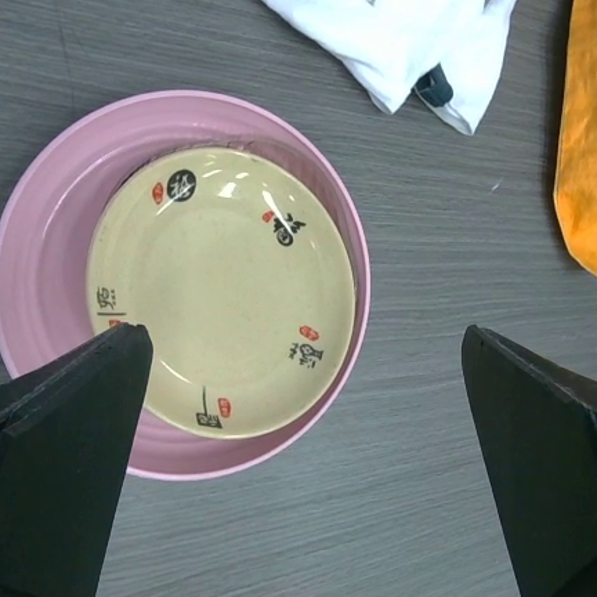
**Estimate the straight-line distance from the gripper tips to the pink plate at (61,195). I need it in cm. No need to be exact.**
about 17 cm

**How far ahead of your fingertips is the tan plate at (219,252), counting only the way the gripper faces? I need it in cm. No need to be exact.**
about 12 cm

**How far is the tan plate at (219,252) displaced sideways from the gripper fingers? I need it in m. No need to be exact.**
left: 0.05 m

